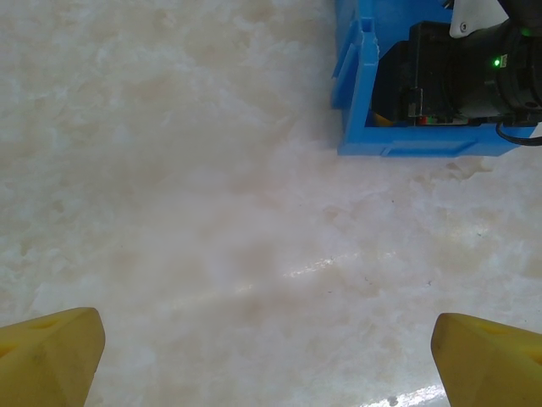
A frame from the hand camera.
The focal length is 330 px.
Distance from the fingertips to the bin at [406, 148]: twenty-five centimetres.
